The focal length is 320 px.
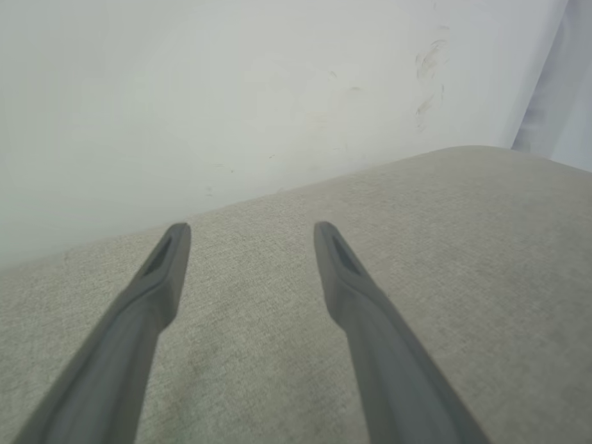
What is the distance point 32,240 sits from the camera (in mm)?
333

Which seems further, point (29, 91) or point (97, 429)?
point (29, 91)

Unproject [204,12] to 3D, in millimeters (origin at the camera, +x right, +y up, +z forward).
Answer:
(-106, 245, 343)

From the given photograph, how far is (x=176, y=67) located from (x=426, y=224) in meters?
0.321

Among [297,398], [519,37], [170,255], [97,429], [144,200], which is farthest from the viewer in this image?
[519,37]

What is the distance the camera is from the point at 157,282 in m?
0.070

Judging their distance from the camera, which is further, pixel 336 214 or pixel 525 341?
pixel 336 214

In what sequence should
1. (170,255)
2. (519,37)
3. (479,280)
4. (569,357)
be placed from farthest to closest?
1. (519,37)
2. (479,280)
3. (569,357)
4. (170,255)

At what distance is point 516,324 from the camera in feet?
0.607

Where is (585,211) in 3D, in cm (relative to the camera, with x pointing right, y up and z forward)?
(27.8, 1.1, 31.8)

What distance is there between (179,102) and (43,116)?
0.479ft

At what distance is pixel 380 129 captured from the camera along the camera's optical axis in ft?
1.994

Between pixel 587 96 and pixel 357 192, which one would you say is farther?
pixel 587 96

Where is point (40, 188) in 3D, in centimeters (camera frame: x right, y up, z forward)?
(-28.6, 3.8, 31.6)

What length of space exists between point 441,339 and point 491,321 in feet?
0.117

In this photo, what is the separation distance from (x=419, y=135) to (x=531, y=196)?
38.8 centimetres

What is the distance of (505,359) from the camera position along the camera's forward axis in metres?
0.165

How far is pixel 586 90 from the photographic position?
80.3 centimetres

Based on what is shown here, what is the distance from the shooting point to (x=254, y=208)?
29.7cm

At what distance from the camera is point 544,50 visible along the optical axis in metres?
0.825

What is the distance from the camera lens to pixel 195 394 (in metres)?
0.136

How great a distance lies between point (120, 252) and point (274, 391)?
0.165 meters

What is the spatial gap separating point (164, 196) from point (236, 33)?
230mm
